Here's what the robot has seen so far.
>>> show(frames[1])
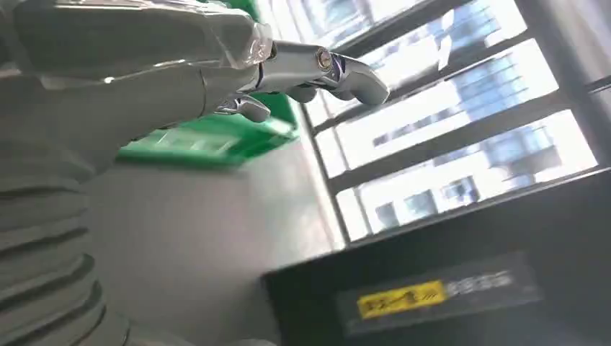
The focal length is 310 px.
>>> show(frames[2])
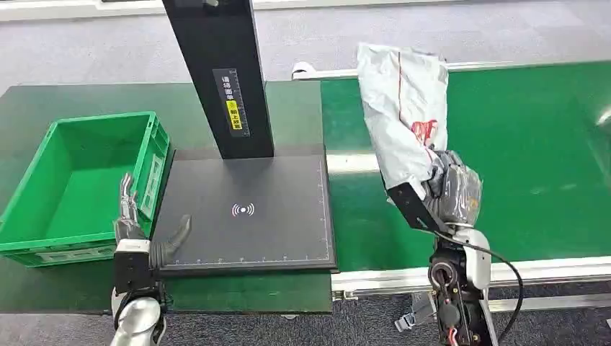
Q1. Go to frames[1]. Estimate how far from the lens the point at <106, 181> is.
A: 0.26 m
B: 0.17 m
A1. A

